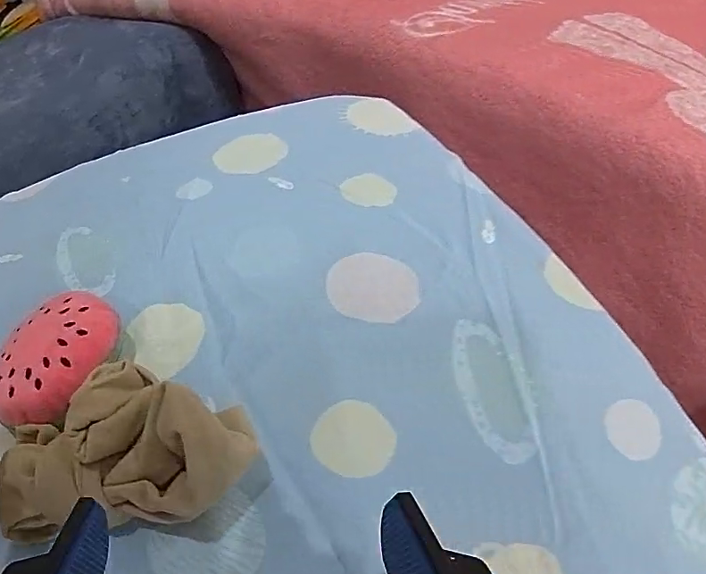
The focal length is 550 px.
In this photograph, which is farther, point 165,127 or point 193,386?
point 165,127

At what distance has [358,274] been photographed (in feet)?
0.920

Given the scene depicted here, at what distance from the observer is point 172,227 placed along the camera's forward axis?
1.017 ft

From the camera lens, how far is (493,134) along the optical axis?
0.397 metres

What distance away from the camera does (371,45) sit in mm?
439

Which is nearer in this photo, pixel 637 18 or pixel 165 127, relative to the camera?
pixel 637 18

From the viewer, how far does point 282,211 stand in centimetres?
31.7

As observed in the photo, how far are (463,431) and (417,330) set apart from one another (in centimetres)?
5.5

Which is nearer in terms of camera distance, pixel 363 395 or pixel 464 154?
pixel 363 395

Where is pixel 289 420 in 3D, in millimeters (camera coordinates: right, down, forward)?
(-25, 55, 221)

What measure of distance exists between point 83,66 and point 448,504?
0.616 m

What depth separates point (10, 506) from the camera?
16.7cm

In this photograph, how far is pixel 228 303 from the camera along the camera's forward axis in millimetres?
267

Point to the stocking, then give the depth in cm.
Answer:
(134,454), 17.2 cm

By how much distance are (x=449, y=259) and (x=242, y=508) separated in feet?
0.537

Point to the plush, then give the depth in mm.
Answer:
(54, 357), 206 mm

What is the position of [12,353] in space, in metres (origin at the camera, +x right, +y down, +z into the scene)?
(-0.148, 0.025, 0.208)

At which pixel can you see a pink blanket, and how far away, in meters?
[598, 67], 0.365 meters

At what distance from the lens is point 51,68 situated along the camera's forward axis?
58.0cm
